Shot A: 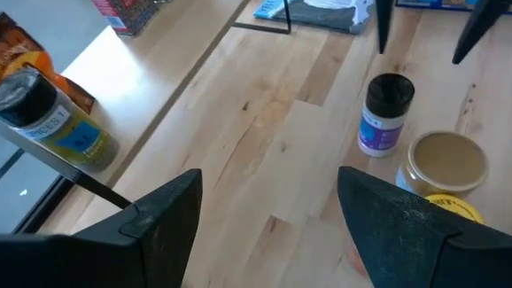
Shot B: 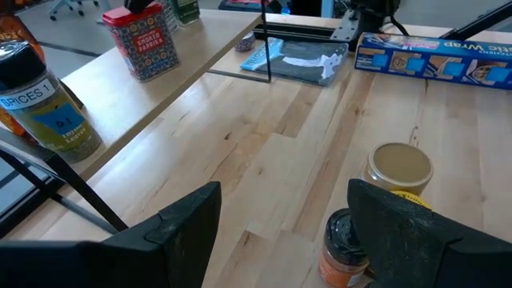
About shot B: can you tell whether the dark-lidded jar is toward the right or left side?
Left.

